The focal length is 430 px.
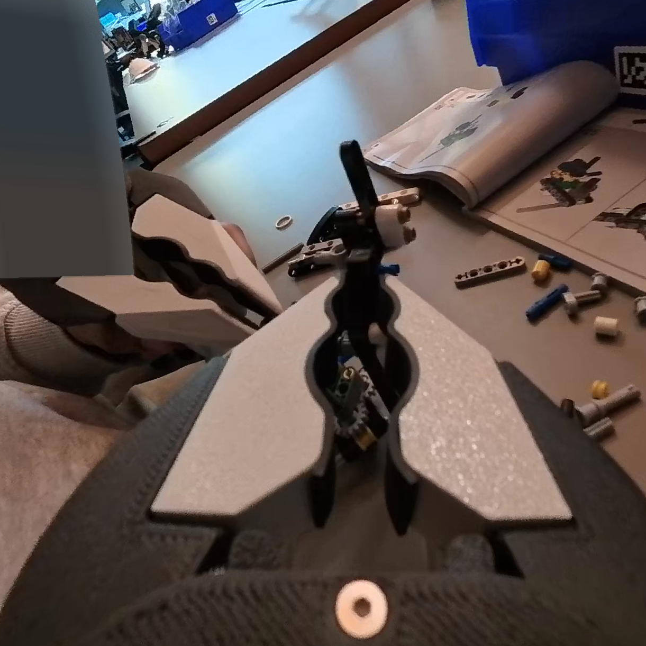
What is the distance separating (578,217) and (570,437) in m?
0.192

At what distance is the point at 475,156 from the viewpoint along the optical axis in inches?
10.25

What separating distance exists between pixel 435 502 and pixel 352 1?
3.261 ft

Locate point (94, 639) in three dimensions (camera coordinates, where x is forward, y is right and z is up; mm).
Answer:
(51, -25, -35)

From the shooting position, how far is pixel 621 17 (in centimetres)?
22.3

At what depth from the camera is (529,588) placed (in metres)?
0.050

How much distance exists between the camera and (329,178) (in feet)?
1.334

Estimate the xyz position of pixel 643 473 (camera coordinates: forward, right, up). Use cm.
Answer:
(13.6, 11.1, -5.2)

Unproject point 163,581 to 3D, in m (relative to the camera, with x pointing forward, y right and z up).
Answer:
(0.059, -0.020, -0.034)

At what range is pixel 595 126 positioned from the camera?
0.261m

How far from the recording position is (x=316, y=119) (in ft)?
1.753

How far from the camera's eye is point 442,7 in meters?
0.613

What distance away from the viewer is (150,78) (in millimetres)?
1469

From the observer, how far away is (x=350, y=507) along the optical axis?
183 millimetres
